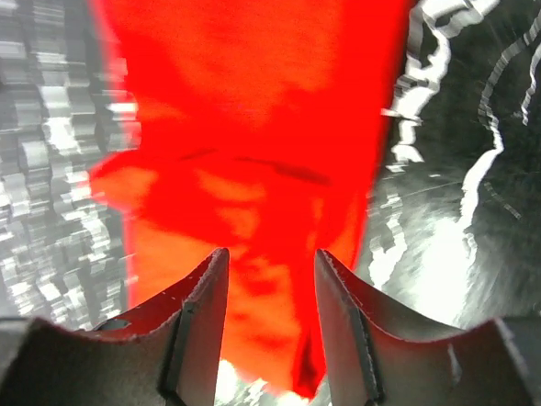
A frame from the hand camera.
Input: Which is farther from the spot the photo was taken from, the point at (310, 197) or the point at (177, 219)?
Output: point at (177, 219)
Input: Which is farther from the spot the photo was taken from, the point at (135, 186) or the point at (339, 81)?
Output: point at (135, 186)
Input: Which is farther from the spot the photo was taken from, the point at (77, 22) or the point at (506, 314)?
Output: point at (77, 22)
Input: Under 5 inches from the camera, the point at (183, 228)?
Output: No.
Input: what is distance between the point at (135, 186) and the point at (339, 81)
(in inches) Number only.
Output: 6.4
